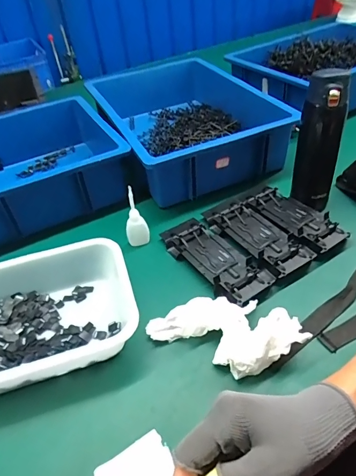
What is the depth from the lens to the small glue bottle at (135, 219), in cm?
57.7
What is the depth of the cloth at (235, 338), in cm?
45.7
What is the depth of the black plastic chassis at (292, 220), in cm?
61.1
